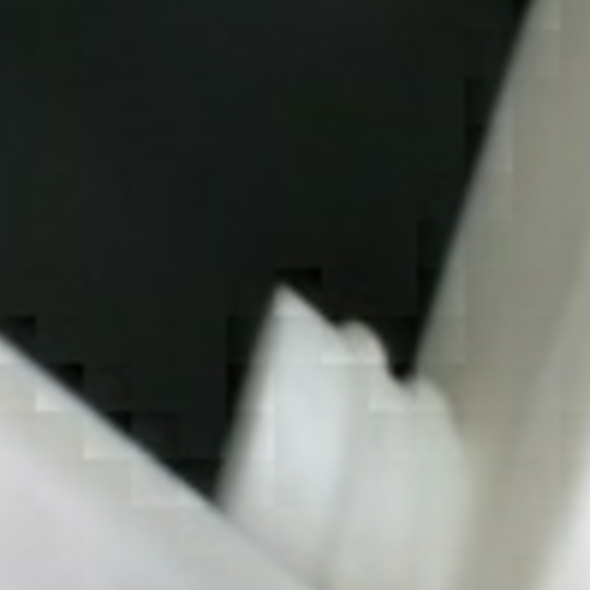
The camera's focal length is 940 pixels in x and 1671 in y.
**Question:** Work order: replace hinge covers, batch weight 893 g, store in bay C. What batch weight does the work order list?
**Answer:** The work order lists a batch weight of 893 g.

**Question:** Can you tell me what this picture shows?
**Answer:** It's a blurry close-up of pale, whitish pieces, one with a pointed top and a bumpy edge, against a very dark background.

**Question:** So how far is the point near column 324, row 390 from the spot at column 545, row 146, in millimeters?
**Answer:** 34

**Question:** Work out how far the spot at column 414, row 533 is from the camera's viewpoint. (Unit: millimeters)
**Answer:** 106

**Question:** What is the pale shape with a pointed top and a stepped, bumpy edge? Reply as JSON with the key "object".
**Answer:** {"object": "unidentified pale piece with a pointed top"}

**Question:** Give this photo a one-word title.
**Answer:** Blur

